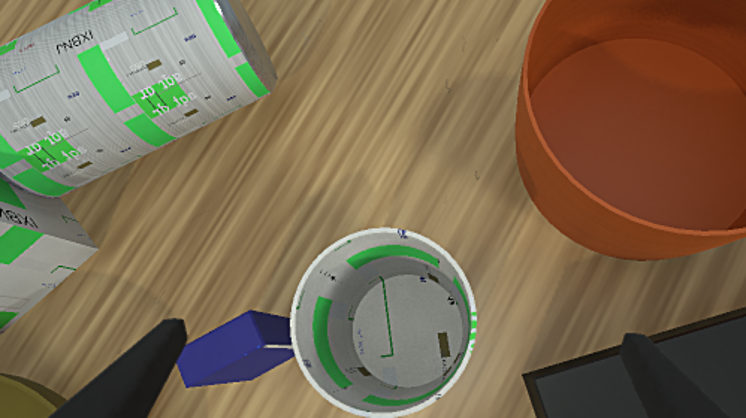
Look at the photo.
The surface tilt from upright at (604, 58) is 90 deg.
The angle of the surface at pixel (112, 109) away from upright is 36 deg.
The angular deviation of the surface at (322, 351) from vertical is 2 deg.
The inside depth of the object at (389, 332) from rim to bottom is 7.1 centimeters.
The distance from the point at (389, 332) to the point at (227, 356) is 7.5 centimeters.
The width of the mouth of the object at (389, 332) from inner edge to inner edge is 5.6 centimeters.
